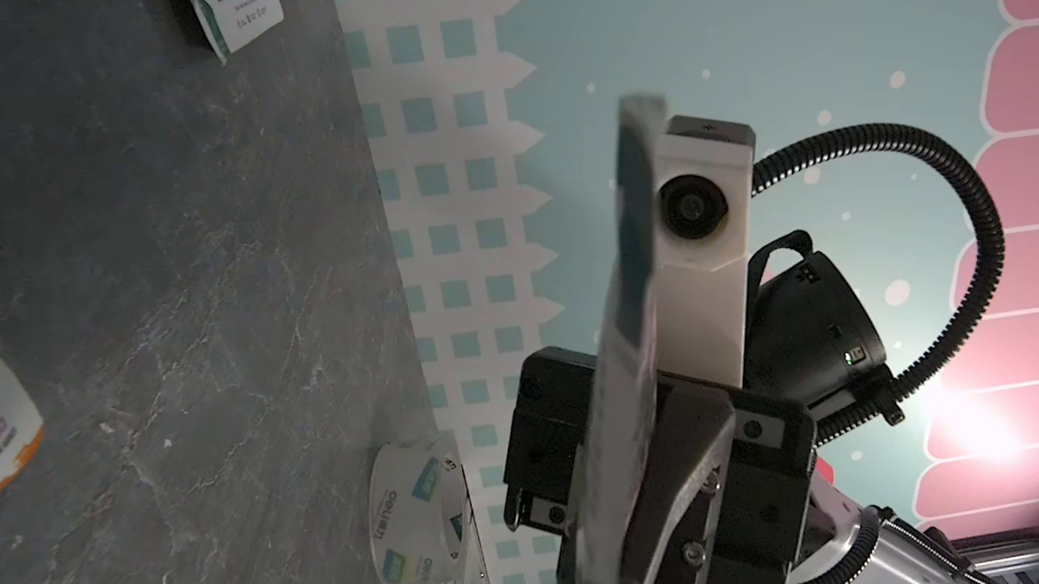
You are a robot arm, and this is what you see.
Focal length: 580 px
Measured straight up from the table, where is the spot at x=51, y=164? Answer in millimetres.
0
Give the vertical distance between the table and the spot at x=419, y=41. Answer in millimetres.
50
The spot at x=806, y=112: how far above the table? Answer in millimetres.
426
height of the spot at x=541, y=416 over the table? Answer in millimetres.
143
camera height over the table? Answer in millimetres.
155
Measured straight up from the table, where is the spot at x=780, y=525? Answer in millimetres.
220
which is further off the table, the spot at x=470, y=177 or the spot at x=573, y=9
spot at x=573, y=9
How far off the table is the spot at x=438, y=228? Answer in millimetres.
34
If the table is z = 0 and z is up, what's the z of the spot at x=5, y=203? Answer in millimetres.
0
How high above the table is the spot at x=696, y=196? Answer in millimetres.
199
